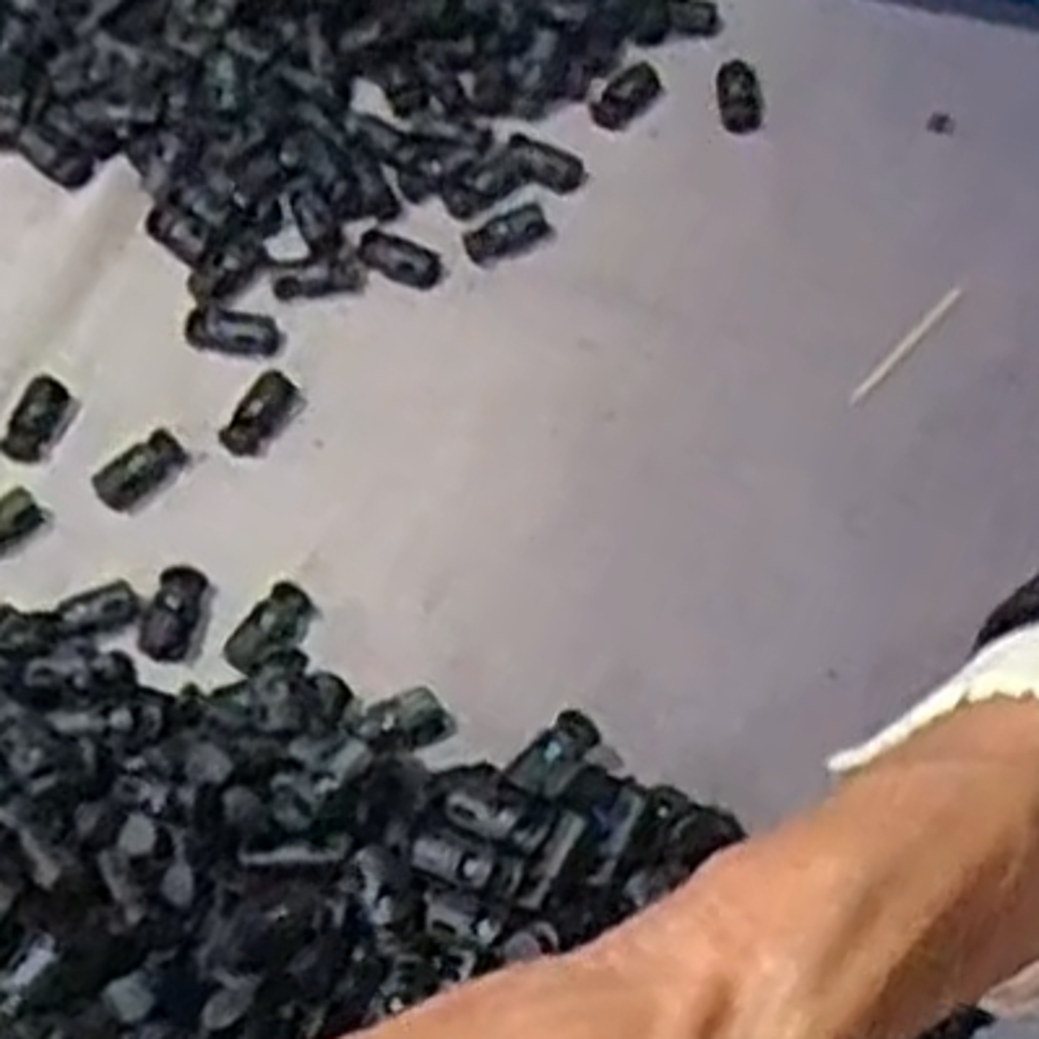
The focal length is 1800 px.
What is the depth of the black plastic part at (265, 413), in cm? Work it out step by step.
Edge pixels: (290, 378), (230, 455)
Physical size: about 2.9 cm
Size in pixels = sqrt((290 - 230)^2 + (455 - 378)^2) = 98 px
Distance = focal length * physical size / size in pixels = 1800 * 2.9 / 98 = 53.3 cm
